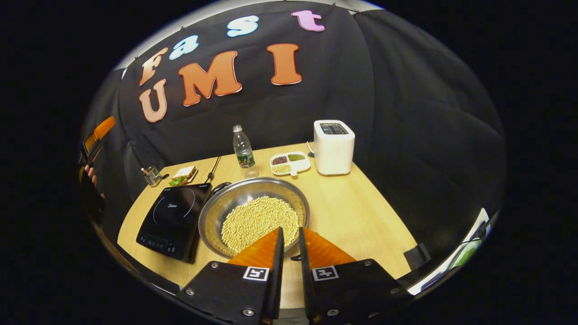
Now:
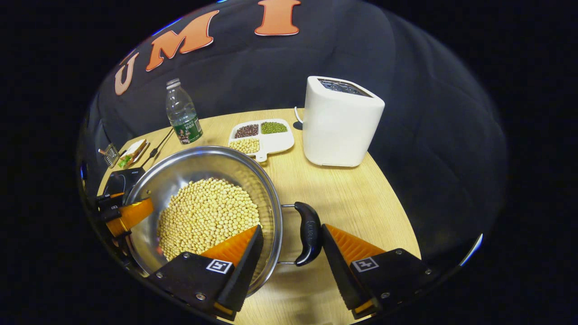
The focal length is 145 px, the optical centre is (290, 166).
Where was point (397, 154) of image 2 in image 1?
[389, 165]
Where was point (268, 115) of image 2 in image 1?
[291, 149]
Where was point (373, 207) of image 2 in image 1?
[359, 192]
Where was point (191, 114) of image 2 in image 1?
[248, 149]
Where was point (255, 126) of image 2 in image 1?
[284, 157]
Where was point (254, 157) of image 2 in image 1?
[289, 174]
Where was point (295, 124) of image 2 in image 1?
[309, 154]
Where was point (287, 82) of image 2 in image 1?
[300, 123]
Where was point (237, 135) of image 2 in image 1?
[274, 163]
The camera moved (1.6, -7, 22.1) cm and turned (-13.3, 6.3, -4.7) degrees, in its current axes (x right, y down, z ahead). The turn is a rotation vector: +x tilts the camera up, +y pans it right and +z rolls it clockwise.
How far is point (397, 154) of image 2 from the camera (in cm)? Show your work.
Match in image 1: (389, 165)
Lens distortion: too large to triangulate
Depth by eye ≈ 51.9 cm
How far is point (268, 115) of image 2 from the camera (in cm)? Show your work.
Match in image 1: (291, 149)
Lens distortion: too large to triangulate
Depth by eye ≈ 48.6 cm
